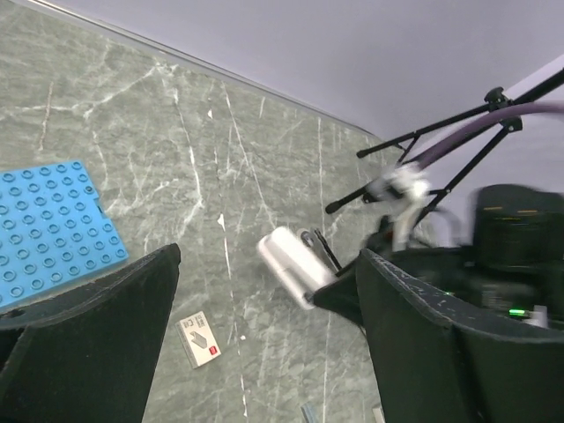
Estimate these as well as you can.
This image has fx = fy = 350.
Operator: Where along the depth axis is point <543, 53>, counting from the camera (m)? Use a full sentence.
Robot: Point <543, 53> is at a depth of 0.731 m.
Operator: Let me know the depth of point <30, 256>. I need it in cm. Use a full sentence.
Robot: In this image, the depth of point <30, 256> is roughly 32.2 cm.
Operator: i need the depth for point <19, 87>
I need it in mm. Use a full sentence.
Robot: Point <19, 87> lies at roughly 405 mm from the camera.
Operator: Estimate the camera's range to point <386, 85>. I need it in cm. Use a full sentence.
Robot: Looking through the camera, point <386, 85> is about 77.3 cm away.
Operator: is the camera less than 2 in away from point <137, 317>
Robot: No
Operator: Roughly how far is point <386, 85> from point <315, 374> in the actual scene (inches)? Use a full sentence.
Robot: Measured in 3D, the distance from point <386, 85> to point <315, 374> is 24.4 in.
